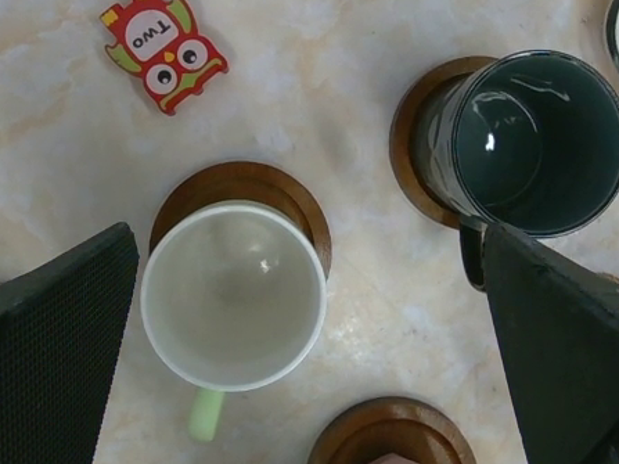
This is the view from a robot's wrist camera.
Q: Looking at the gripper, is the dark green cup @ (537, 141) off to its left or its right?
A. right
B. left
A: A.
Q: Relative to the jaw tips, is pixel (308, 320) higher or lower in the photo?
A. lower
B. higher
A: A.
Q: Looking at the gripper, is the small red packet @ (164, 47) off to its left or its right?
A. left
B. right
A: A.
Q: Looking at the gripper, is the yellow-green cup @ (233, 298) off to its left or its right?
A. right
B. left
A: B.
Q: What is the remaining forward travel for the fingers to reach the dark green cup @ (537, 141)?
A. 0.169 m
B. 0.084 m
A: A.
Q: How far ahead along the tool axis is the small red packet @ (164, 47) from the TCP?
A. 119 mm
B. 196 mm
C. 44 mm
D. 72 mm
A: B.
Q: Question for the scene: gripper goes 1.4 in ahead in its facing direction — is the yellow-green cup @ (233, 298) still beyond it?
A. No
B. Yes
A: B.
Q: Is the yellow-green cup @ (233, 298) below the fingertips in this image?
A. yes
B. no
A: A.
